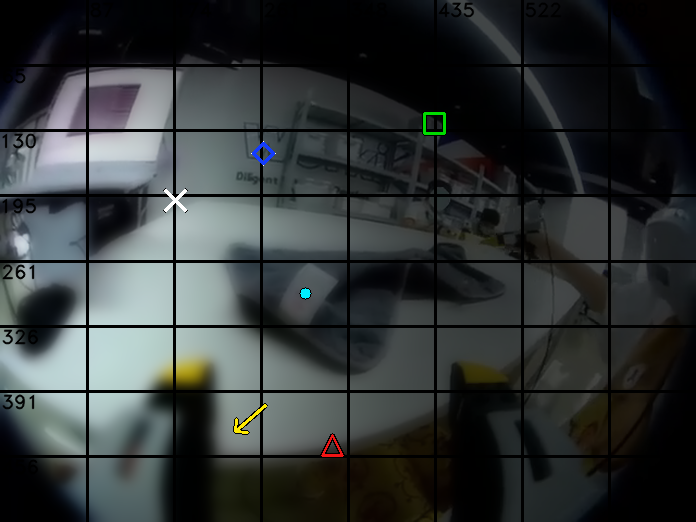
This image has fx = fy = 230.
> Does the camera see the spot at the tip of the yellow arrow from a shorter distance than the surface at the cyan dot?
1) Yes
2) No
1
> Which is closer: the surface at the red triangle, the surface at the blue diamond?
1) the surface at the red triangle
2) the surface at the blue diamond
1
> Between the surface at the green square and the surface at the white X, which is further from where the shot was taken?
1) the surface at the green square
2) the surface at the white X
1
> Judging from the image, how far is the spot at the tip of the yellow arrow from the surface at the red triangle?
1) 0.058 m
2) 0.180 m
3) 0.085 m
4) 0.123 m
1
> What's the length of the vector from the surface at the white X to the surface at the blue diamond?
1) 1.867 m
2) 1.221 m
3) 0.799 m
2
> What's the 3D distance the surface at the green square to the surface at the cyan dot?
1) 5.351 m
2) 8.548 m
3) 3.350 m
3
